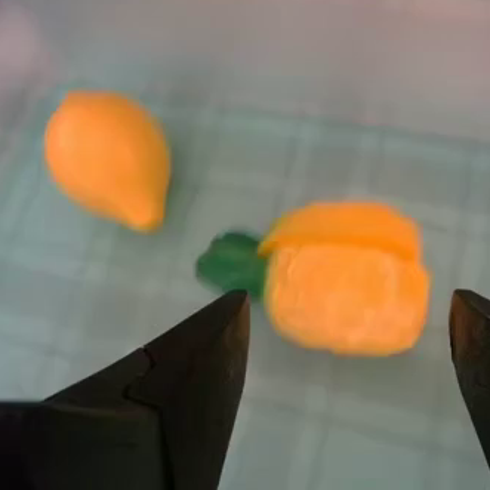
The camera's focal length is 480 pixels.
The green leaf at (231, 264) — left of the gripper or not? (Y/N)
Y
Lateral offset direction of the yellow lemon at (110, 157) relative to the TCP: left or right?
Hmm, left.
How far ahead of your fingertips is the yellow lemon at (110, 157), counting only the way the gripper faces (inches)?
Estimated 2.7 in.
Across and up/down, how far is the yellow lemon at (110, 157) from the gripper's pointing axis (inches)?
It's 3.2 in to the left and 0.8 in up.
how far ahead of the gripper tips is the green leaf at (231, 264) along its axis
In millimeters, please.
Something like 51 mm.
